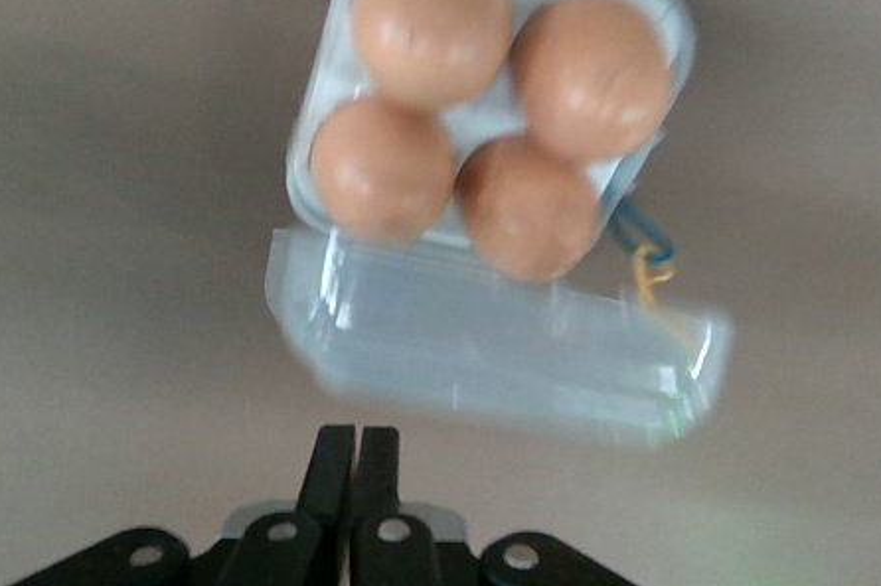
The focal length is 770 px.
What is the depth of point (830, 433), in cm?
37.5
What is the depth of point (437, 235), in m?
0.239
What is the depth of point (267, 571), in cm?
10.7
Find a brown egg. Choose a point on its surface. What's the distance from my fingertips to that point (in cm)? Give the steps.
Where the fingertips would meet: at (359, 473), depth ~ 16.4 cm
Brown egg: at (431, 24), depth ~ 19.0 cm
Ahead = object depth - fingertip depth = 19.0 - 16.4 = 2.6 cm
Right of the fingertips ~ 1.6 cm
Down from the fingertips ~ -10.2 cm
Straight-line distance = sqrt(ahead**2 + right**2 + down**2) = sqrt(2.6**2 + 1.6**2 + (-10.2)**2) = 10.6 cm
